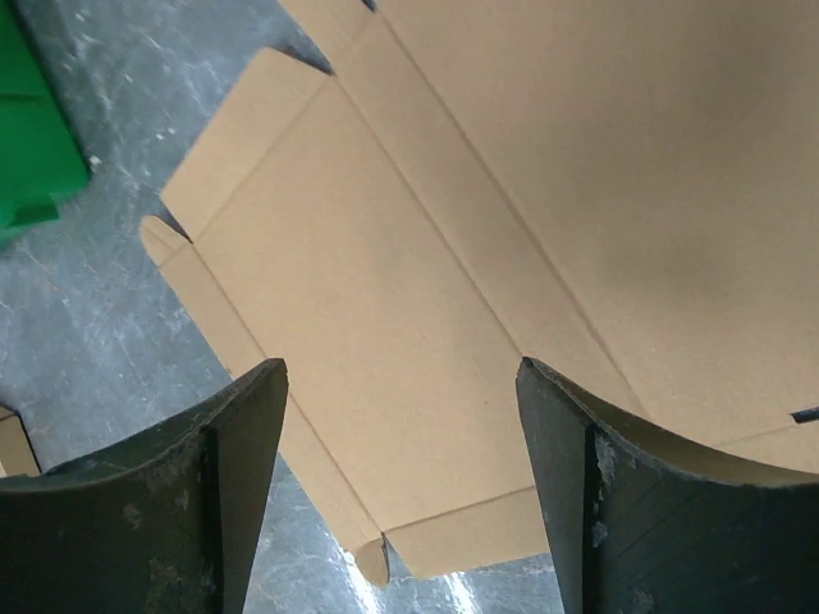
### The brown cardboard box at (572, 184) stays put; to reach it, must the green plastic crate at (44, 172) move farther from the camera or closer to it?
closer

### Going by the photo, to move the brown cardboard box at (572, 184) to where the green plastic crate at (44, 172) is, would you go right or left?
left

